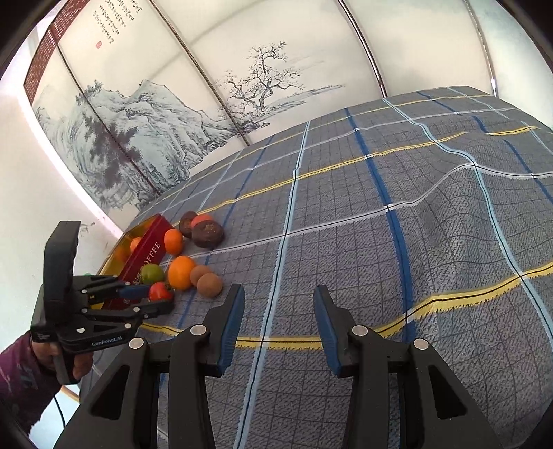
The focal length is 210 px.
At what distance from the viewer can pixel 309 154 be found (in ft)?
1.085

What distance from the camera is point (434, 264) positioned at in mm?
111

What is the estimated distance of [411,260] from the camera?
0.413 feet

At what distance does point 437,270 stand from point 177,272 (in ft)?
0.782

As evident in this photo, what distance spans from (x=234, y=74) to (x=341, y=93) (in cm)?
33.8

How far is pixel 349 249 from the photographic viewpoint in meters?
0.163

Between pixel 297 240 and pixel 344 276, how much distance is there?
0.064 m

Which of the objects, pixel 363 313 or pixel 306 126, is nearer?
pixel 363 313

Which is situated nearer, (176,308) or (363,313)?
(363,313)

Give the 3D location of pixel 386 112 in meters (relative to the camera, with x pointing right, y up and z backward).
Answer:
(0.218, 0.244, -0.335)

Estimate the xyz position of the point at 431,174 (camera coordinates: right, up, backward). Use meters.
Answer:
(0.157, 0.061, -0.169)

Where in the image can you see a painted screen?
(262, 79)

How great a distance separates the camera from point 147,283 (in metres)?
0.248

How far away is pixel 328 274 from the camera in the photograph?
0.156 meters

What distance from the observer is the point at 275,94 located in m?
0.556

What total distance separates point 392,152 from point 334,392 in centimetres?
26.1

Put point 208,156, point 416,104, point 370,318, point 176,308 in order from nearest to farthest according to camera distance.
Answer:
point 370,318, point 176,308, point 416,104, point 208,156

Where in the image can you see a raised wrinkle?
(449, 172)

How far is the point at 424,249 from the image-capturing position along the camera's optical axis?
4.89 inches
